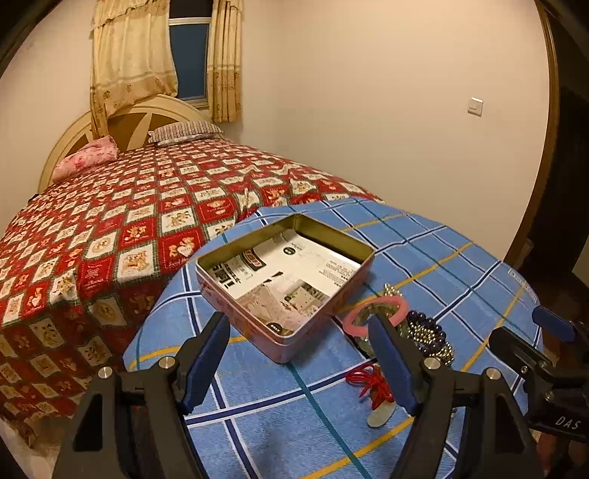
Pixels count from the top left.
Q: What is the depth value of the point at 296,401?
A: about 17.0cm
Q: How much farther away does the point at 190,177 sit than the point at 340,443?
A: about 62.6cm
Q: From where this photo was taken, how far away is the point at 374,77?
A: about 124.6cm
Q: Quick one: depth of the point at 209,180?
A: about 70.9cm
Q: Does the point at 350,85 appear closer to the camera than the point at 266,240 in this picture? (yes/no)
A: no
Q: Work out how far the point at 374,77 is from the point at 350,85.
A: about 22.3cm
